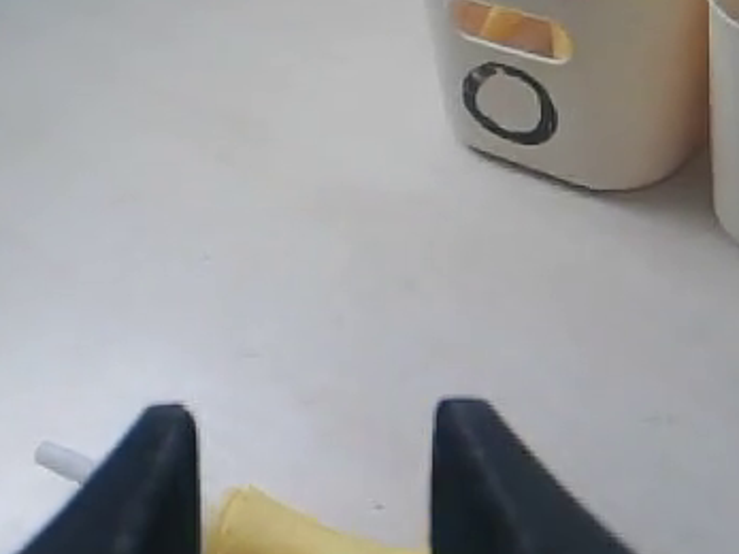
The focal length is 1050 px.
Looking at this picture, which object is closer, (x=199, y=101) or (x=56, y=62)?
(x=199, y=101)

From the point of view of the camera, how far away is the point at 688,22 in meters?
0.534

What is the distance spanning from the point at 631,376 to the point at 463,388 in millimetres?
80

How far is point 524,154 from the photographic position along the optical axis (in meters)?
0.628

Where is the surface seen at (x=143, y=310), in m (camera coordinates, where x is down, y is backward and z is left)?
(0.019, -0.603, 0.130)

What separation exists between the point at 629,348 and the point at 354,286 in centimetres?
15.2

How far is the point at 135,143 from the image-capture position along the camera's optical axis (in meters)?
0.726

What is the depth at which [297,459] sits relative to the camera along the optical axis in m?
0.511

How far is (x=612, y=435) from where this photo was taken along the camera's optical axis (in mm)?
493

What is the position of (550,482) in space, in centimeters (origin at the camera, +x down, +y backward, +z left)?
(1.8, -9.7, -1.6)

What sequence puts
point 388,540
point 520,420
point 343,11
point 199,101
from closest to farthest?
point 388,540, point 520,420, point 199,101, point 343,11

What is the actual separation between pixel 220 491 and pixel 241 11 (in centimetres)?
46.2

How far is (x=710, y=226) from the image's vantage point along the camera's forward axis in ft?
1.897

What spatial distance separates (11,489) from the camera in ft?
1.727

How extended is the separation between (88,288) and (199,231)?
75 mm

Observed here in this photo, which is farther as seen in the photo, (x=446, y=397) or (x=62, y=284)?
(x=62, y=284)

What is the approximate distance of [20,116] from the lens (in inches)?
30.57

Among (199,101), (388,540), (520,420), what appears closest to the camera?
(388,540)

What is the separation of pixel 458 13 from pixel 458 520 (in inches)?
20.44

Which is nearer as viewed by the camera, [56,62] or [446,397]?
[446,397]

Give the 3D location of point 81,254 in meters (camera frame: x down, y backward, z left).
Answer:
(-0.014, -0.648, 0.180)

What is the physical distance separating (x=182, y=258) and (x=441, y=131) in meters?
0.187

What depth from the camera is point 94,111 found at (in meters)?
0.765
